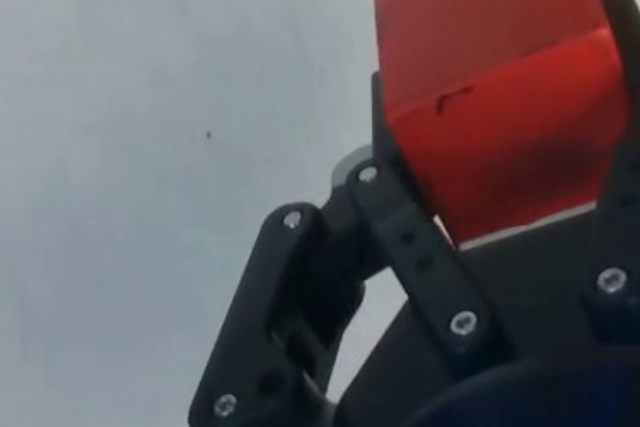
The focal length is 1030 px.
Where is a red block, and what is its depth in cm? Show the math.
Location: (504, 94)
Endpoints: (392, 126), (612, 44)
Apparent size = √((612 - 392)² + (126 - 44)²) = 235 px
True size ≈ 4.0 cm
Distance from the camera = focal length · true size / apparent size = 1030 · 4.0 / 235 = 17.5 cm
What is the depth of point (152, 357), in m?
0.536
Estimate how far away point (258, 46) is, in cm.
42.6
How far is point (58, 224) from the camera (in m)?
0.483
